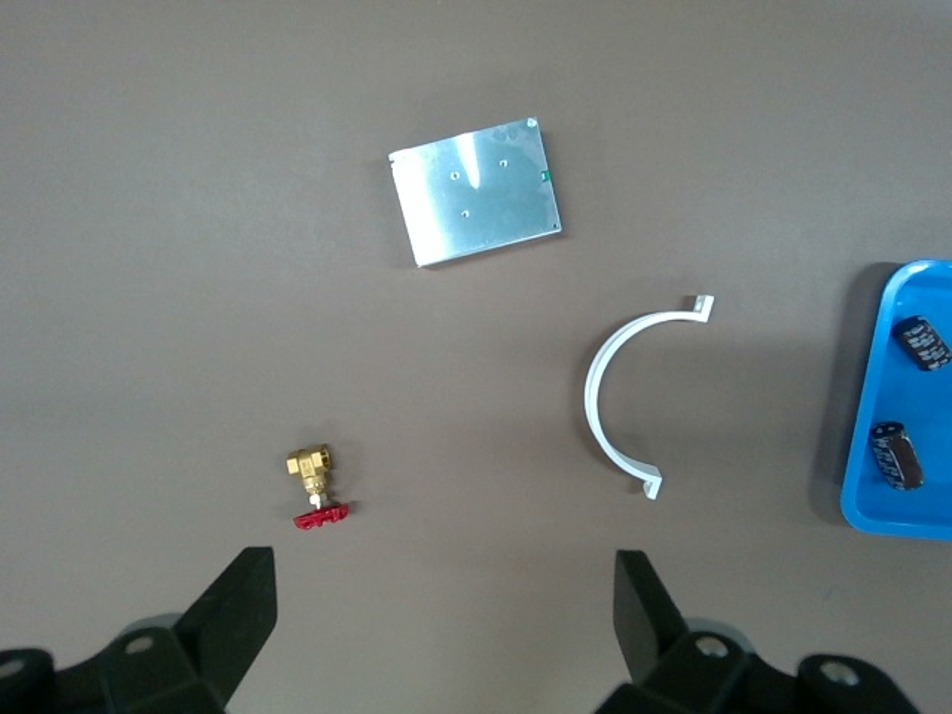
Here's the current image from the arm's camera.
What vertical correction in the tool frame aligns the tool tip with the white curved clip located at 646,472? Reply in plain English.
You'd move 7.4cm down.
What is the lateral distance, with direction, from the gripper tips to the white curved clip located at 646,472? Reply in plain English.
Close to 16.7cm to the right.
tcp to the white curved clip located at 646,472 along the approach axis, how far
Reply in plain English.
Approximately 37.8cm.
